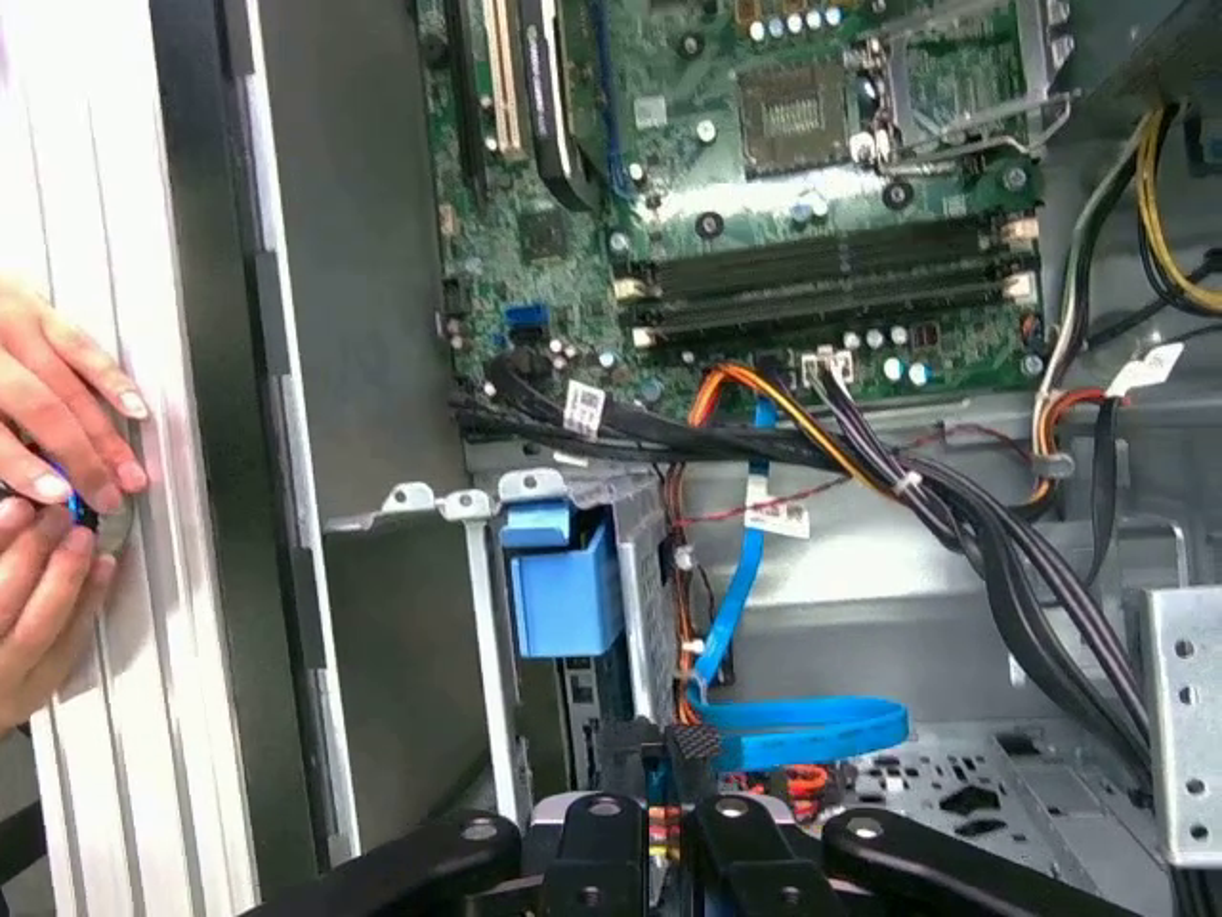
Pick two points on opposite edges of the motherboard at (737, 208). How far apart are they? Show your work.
Actual size ≈ 24.3 cm
Edge pixels: (440, 208), (1035, 208)
Size in pixels = 1035 - 440 = 595 px
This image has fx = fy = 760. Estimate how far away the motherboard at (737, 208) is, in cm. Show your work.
Distance from the camera = focal length * actual size / size in pixels = 760 * 24.3 / 595 = 31.0 cm
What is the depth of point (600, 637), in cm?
19.1
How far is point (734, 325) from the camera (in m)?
0.30
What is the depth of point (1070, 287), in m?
0.29
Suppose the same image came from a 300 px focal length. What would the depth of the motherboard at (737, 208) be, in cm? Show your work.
Distance from the camera = focal length * actual size / size in pixels = 300 * 24.3 / 595 = 12.3 cm
